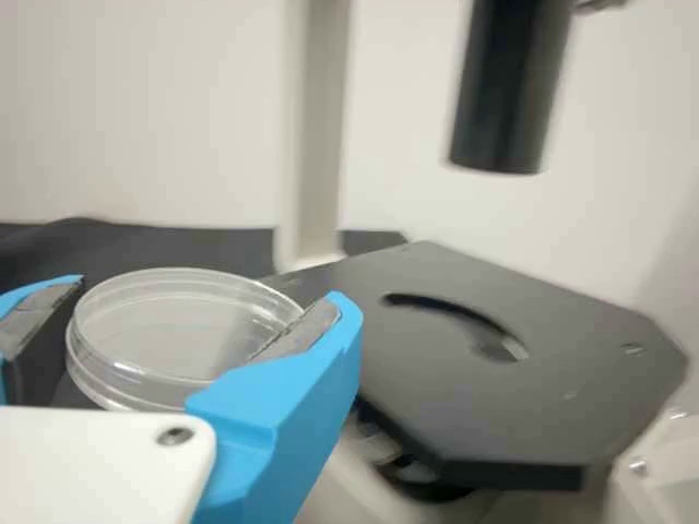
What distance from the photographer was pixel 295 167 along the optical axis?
0.966 ft

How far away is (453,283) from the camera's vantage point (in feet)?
0.791

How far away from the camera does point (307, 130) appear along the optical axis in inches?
11.42

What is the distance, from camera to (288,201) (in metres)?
0.305

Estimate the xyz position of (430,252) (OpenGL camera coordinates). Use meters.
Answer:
(0.047, 0.005, -0.278)

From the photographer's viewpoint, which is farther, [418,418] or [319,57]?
[319,57]

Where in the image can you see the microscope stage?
[492,361]

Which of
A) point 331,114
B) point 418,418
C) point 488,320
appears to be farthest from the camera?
point 331,114

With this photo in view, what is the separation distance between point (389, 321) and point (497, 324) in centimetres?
4.8

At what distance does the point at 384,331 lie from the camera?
196 mm

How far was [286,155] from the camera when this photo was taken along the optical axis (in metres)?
0.296

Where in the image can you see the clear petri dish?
(165, 333)

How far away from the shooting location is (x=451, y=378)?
0.170 m

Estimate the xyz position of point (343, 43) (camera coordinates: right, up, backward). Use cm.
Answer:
(-0.4, 13.0, -28.6)

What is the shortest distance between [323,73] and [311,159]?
0.051m

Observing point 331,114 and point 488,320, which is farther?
point 331,114

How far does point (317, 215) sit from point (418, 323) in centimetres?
13.7

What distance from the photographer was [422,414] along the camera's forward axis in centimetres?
15.2

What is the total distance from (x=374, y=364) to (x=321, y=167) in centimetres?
16.5
